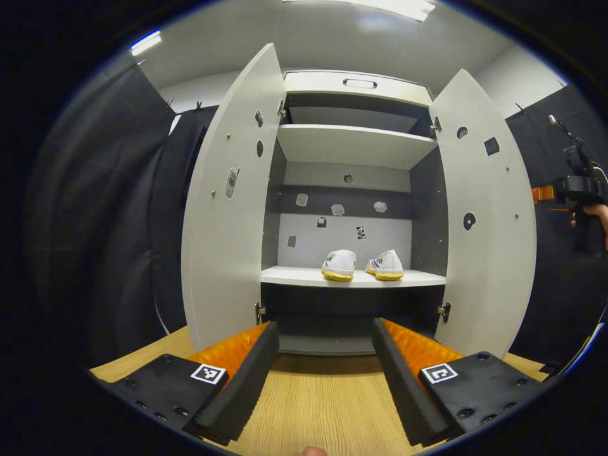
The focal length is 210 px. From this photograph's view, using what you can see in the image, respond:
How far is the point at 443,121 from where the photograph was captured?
1.246 ft

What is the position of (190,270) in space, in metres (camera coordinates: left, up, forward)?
(0.130, -0.053, 0.200)

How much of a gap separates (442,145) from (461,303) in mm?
467

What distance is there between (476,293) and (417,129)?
24.65 inches

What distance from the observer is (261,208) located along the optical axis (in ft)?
1.50

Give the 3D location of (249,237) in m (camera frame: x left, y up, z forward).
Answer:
(0.109, -0.022, 0.389)

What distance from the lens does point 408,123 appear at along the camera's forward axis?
1.949ft

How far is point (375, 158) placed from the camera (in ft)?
2.15

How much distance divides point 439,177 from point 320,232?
1.502 feet

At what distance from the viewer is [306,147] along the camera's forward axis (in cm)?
64.5

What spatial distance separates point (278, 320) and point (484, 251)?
2.144ft

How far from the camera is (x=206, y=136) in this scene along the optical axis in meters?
0.22

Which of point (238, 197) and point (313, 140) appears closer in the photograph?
point (238, 197)

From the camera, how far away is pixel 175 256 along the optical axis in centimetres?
91.4

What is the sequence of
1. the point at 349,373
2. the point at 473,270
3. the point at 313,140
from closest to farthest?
the point at 473,270
the point at 349,373
the point at 313,140

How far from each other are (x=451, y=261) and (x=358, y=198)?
17.01 inches

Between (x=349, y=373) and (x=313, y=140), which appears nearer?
(x=349, y=373)

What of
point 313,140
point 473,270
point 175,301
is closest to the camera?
point 473,270

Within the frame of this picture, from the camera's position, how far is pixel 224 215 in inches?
11.17

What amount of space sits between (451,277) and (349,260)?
0.880ft

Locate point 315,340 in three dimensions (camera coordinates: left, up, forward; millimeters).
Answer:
(-25, -358, 488)

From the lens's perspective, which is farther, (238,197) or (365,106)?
(365,106)

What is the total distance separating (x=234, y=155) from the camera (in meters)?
0.29
